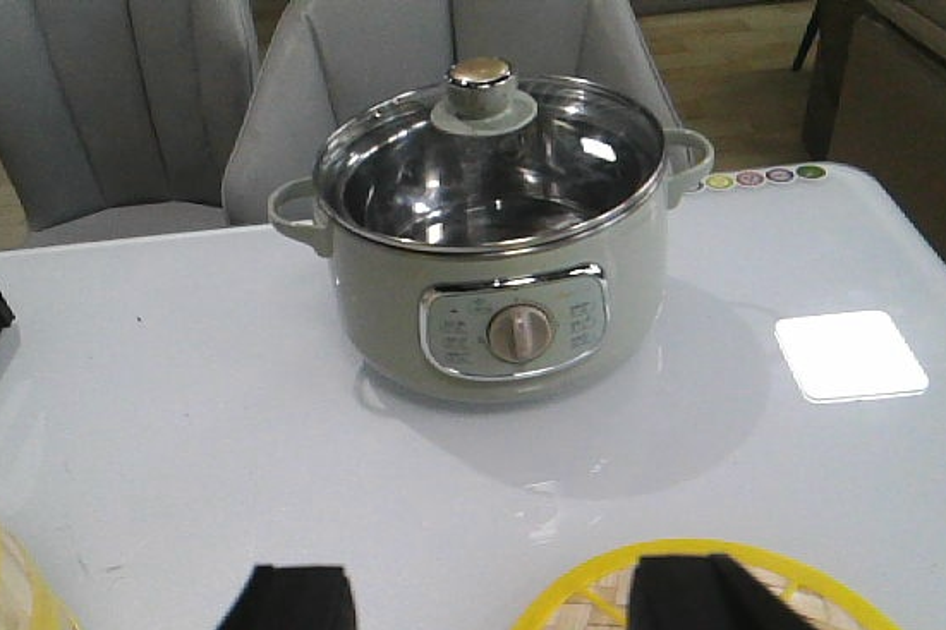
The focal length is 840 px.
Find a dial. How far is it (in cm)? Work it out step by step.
Pixel: (521, 330)
Opposite edges: (488, 333), (553, 333)
Apparent span = 553 - 488 = 65 px
True span ≈ 4.1 cm
Distance from the camera = focal length · true span / apparent span = 840 · 4.1 / 65 = 53.0 cm
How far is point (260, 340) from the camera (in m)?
0.681
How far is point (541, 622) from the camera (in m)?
0.446
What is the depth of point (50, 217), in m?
1.445
